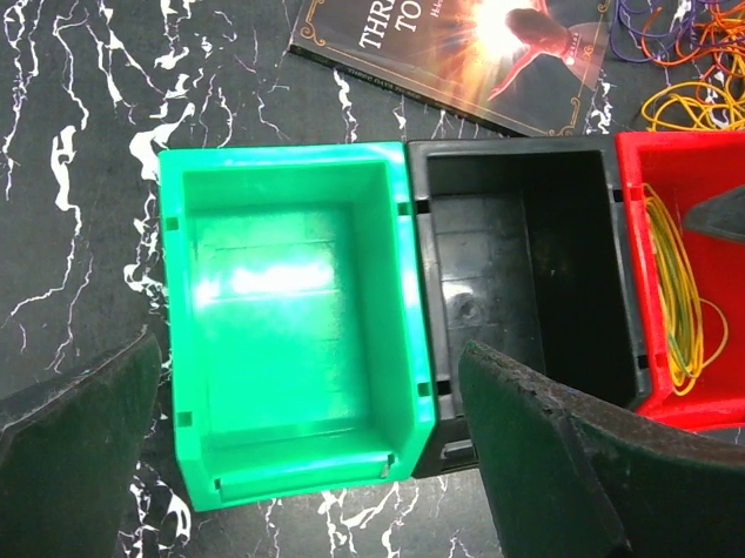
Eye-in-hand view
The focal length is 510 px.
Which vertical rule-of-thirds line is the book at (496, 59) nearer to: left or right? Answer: right
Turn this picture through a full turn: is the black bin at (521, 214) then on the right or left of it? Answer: right
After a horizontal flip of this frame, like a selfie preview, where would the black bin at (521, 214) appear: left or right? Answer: left
